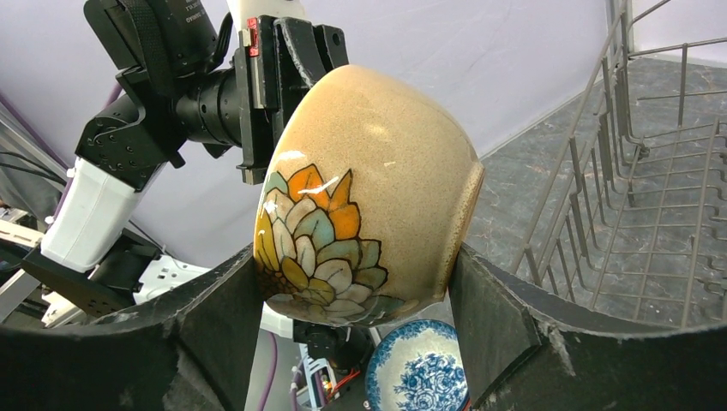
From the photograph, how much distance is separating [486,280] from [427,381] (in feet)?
1.19

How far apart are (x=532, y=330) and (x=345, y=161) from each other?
69 millimetres

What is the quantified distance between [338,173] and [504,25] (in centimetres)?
72.4

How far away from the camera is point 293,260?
0.12 m

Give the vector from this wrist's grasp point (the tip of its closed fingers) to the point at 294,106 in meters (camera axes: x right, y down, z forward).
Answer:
(-0.039, -0.077, 0.071)

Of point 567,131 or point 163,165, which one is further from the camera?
point 567,131

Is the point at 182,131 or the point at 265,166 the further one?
the point at 182,131

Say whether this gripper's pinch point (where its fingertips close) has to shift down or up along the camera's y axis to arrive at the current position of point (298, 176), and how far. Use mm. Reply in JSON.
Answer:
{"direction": "up", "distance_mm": 26}

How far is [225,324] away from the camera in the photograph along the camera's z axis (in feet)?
0.31

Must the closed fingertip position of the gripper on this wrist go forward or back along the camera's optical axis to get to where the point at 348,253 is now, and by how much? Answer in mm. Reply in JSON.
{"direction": "back", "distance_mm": 35}

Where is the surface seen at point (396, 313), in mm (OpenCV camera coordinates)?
(12, 37, 129)

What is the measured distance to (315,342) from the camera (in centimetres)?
44.6

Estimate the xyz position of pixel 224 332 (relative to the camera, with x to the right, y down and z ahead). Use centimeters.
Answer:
(-3.5, 3.2, 9.4)

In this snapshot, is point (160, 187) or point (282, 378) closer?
point (282, 378)

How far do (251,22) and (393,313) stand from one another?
17.3 cm

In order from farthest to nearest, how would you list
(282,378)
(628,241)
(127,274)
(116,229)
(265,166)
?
(282,378)
(628,241)
(127,274)
(116,229)
(265,166)

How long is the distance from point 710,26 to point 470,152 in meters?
0.78

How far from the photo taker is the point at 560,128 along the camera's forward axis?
684 mm

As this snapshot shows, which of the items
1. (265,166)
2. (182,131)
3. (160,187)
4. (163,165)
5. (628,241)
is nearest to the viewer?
(265,166)

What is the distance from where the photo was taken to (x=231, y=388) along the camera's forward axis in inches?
3.94

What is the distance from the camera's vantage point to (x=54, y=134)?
22.19 inches

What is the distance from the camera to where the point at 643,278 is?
1.391 feet

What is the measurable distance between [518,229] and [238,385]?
0.54 m

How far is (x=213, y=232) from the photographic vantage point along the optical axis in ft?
2.40

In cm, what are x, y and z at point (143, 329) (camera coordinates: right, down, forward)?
(-3.8, 2.1, 6.4)

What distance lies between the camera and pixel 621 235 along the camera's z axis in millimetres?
481

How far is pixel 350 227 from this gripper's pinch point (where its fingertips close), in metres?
0.04
